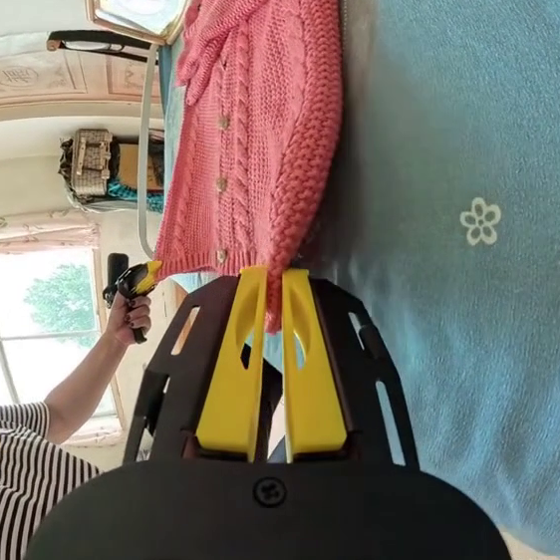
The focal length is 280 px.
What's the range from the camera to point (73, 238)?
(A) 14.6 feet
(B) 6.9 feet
B

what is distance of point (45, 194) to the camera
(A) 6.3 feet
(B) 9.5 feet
A

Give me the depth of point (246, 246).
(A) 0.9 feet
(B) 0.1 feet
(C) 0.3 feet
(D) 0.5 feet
A

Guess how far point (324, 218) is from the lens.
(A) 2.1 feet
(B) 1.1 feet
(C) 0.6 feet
C

